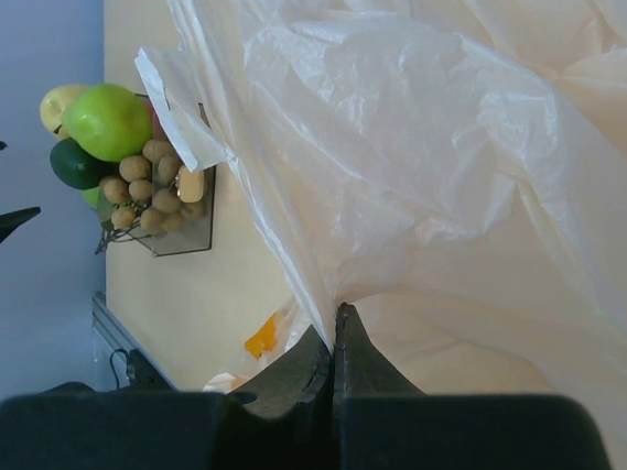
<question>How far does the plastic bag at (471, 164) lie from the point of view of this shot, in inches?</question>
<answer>9 in</answer>
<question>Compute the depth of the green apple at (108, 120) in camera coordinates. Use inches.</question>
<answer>16 in</answer>
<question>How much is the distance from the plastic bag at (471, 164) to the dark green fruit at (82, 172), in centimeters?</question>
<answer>42 cm</answer>
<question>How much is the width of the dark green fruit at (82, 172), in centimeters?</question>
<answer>6 cm</answer>
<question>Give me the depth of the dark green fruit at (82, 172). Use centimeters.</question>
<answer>45 cm</answer>
